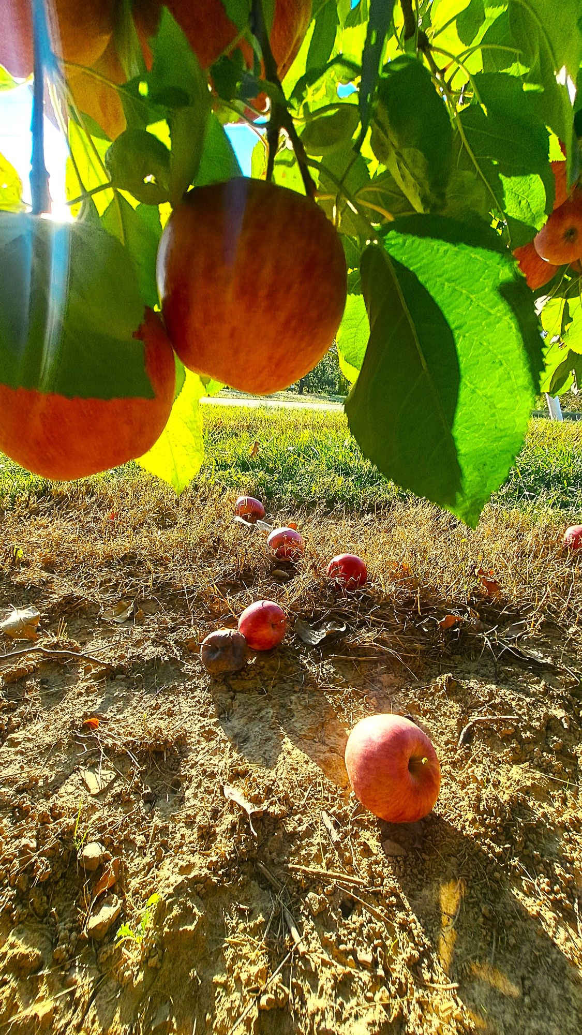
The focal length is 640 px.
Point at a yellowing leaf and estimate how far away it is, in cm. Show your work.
Location: (179, 439)
Opposite edges: (168, 482), (197, 373)
Size in the image = √((197 - 168)² + (482 - 373)²) = 113 px
Physical size ≈ 4.0 cm
Distance from the camera = focal length · physical size / size in the image = 640 · 4.0 / 113 = 22.7 cm
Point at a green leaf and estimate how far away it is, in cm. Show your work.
Location: (445, 361)
Opposite edges: (441, 218), (453, 512)
Size in the image = √((453 - 441)² + (512 - 218)²) = 294 px
Physical size ≈ 7.7 cm
Distance from the camera = focal length · physical size / size in the image = 640 · 7.7 / 294 = 16.8 cm
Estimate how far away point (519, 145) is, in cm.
19.4
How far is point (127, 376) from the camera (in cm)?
15.2
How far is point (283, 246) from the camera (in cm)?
16.4
